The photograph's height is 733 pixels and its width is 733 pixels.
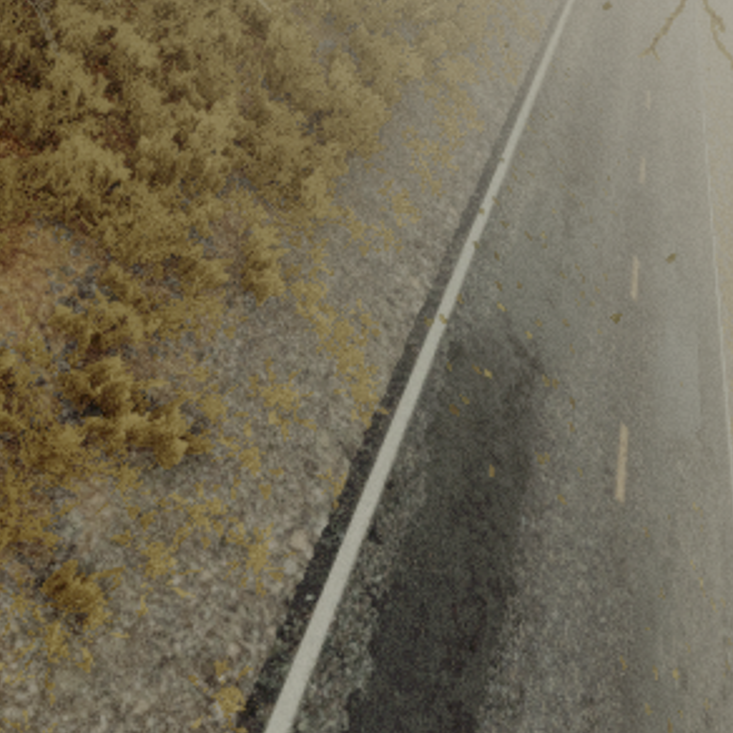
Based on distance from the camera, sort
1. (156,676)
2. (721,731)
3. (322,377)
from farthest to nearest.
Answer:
1. (721,731)
2. (322,377)
3. (156,676)

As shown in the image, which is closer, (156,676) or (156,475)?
(156,676)

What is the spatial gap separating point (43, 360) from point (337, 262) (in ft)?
12.2

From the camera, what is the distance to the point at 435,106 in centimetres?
1250

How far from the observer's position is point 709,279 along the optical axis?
19.0 metres

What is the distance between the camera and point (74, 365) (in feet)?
20.7

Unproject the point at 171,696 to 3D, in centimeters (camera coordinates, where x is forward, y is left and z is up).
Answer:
(585, 126, -220)

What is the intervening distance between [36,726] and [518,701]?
4349mm

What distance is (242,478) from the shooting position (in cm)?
699

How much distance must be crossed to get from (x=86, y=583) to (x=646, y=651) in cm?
693

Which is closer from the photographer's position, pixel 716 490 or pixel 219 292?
pixel 219 292

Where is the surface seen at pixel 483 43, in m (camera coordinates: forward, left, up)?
(15.04, -2.29, 6.29)

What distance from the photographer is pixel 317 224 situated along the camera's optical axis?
9128 mm

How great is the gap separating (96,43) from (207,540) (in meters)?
4.92

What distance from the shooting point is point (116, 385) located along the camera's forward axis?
20.4 feet

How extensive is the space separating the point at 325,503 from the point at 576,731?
354 cm

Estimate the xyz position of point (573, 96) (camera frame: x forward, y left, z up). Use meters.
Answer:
(17.27, -4.69, 6.12)

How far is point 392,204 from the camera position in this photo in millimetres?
10424

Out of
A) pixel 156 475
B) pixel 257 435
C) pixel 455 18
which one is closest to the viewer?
pixel 156 475

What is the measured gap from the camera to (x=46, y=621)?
5517 millimetres

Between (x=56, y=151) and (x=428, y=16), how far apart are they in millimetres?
8486

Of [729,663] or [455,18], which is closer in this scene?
[729,663]

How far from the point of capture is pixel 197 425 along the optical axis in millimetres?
6899
